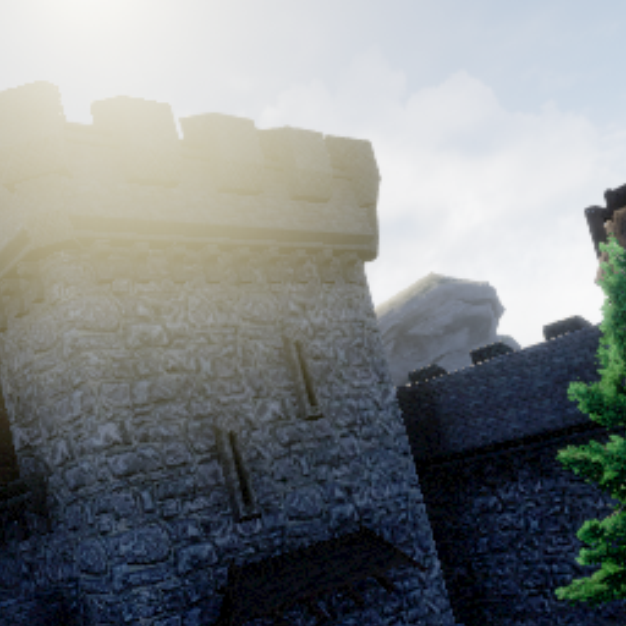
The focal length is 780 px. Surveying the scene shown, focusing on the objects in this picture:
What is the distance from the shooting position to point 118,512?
15.2 m

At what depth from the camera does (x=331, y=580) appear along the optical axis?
17671mm

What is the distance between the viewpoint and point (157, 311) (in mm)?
17449

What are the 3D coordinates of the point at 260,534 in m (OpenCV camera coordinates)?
(-1.24, 5.08, 17.36)

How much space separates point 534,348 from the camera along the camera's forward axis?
23.9 m

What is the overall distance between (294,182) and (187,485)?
8650mm

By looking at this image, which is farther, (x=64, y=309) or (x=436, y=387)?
(x=436, y=387)

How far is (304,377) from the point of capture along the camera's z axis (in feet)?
65.5

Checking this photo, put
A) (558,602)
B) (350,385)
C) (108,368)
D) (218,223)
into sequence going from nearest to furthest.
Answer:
(108,368) < (218,223) < (350,385) < (558,602)

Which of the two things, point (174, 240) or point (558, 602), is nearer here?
point (174, 240)

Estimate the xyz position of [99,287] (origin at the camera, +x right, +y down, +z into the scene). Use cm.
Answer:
(-462, -51, 1658)

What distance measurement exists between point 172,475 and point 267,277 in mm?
6141

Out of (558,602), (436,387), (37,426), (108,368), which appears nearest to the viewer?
(108,368)

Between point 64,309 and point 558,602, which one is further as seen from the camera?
point 558,602

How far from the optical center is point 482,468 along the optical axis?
83.8 ft

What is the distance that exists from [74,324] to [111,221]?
2.38 meters

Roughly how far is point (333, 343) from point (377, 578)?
6279 mm

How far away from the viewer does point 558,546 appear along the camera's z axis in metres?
23.8

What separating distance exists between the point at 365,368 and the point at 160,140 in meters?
8.25

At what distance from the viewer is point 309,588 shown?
56.2 feet

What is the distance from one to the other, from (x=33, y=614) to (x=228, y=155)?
1156 cm

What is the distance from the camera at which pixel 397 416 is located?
72.6 feet

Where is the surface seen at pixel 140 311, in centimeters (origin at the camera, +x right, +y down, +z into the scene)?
(-386, 1, 1713)
